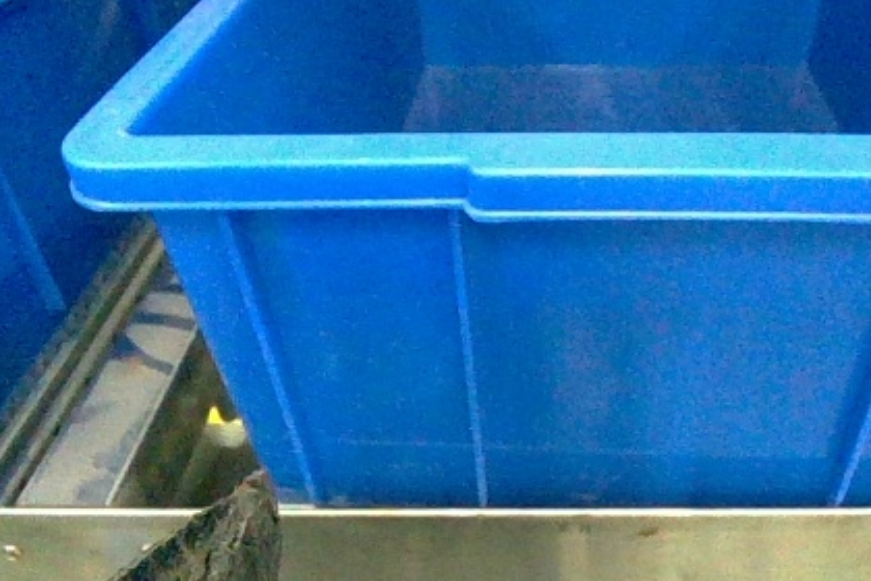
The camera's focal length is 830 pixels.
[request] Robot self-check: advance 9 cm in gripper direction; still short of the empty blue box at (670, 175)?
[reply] yes
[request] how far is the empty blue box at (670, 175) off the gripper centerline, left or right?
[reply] right: 2.4 cm
